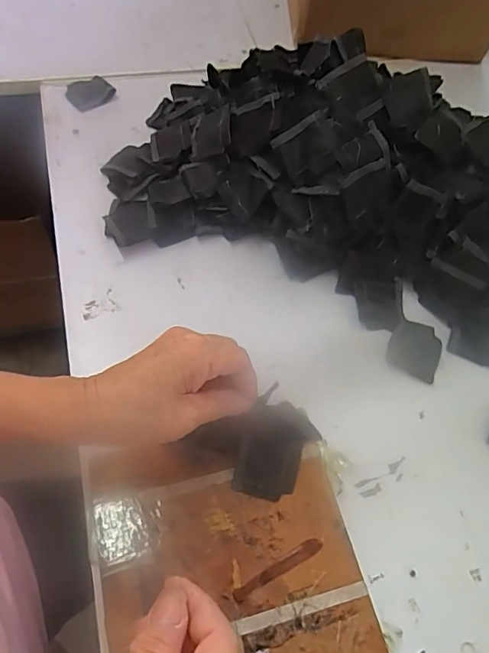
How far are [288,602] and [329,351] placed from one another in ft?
0.697

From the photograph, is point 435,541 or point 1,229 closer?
point 435,541

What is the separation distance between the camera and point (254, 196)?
0.485 metres

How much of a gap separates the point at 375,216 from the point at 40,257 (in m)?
0.715

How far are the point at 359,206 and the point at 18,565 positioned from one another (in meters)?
0.416

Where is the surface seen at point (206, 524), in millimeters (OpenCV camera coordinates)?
(-28, 146, 357)

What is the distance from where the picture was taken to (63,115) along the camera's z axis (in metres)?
0.603

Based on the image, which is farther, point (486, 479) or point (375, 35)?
point (375, 35)

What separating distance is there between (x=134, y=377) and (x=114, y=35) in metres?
0.673

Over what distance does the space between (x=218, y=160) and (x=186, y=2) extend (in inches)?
16.02

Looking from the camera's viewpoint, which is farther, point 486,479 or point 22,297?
point 22,297

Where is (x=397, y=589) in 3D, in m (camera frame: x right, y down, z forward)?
(0.113, 0.193, 0.356)

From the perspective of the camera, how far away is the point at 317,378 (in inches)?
17.42

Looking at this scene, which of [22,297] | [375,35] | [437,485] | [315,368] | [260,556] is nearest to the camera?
[260,556]

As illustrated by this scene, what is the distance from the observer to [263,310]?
47.4 cm

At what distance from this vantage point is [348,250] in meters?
0.461

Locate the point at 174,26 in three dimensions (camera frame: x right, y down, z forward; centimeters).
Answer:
(-10.7, -45.7, 73.9)

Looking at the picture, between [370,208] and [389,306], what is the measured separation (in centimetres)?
9.7

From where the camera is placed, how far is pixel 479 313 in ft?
1.578

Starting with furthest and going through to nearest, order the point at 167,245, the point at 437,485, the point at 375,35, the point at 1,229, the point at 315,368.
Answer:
the point at 1,229 → the point at 375,35 → the point at 167,245 → the point at 315,368 → the point at 437,485

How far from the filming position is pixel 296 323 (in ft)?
1.536

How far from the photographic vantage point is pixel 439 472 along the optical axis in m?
0.405

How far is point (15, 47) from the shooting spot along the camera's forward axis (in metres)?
0.644
